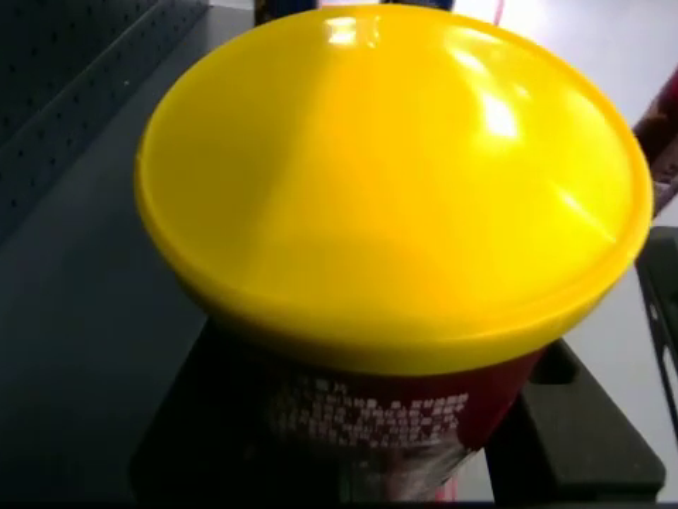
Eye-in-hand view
From the look of it, the spot at pixel (98, 181) is 36 cm from the camera.
Comparing the spot at pixel (62, 105) with the spot at pixel (165, 78), the object at greater depth is the spot at pixel (165, 78).
Along the camera's viewing axis, the spot at pixel (43, 191) is 35 cm out.
